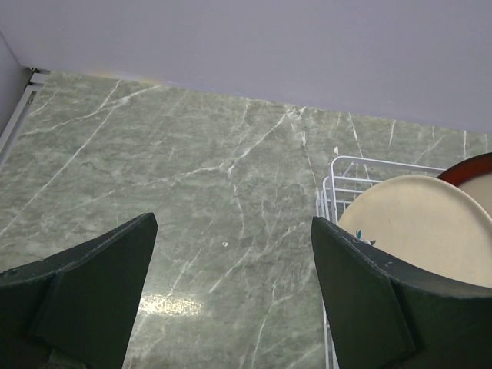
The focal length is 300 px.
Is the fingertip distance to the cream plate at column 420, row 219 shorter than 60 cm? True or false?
true
